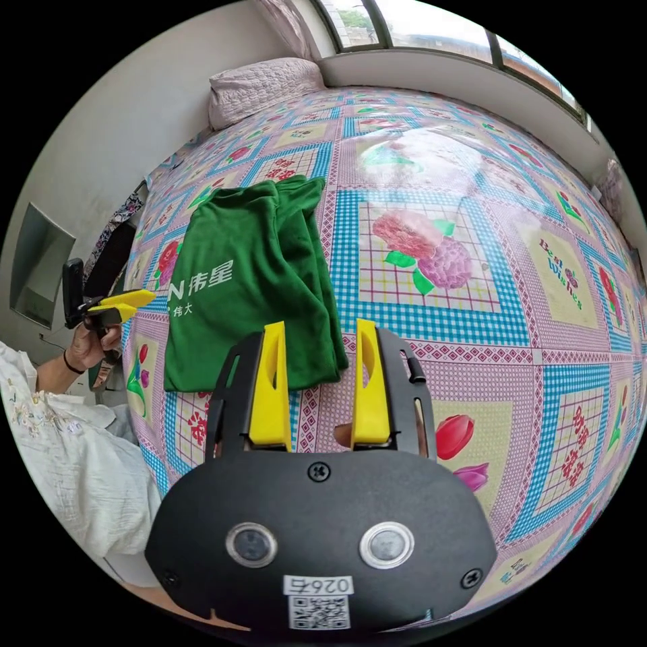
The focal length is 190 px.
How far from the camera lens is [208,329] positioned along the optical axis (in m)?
0.24

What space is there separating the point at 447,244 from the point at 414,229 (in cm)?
5.1

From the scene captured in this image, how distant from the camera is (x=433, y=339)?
0.586 ft

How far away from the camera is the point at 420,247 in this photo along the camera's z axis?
215mm

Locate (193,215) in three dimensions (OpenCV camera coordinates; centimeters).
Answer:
(-29.3, -25.1, 32.0)

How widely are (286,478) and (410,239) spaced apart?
0.27 meters

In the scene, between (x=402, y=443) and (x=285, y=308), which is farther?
(x=285, y=308)

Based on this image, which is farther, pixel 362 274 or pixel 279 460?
pixel 362 274

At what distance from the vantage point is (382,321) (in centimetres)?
19.9

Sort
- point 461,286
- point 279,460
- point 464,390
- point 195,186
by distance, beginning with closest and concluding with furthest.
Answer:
point 279,460 → point 464,390 → point 461,286 → point 195,186

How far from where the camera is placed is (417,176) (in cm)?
25.6

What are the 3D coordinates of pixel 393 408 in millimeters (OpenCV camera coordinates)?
(27, 32, 68)

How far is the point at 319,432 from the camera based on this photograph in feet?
0.59

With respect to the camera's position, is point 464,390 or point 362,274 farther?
point 362,274

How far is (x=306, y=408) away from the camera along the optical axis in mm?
192

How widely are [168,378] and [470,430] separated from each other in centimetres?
39.5

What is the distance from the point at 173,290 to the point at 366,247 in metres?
0.33

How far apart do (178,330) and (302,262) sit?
0.730 feet

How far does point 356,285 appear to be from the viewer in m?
0.22

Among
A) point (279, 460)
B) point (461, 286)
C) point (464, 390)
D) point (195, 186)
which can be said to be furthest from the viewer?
point (195, 186)

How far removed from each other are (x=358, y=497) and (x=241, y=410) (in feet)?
0.17

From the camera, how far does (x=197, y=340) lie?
238 mm

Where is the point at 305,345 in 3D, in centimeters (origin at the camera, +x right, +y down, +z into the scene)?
(-2.1, 1.8, 19.8)
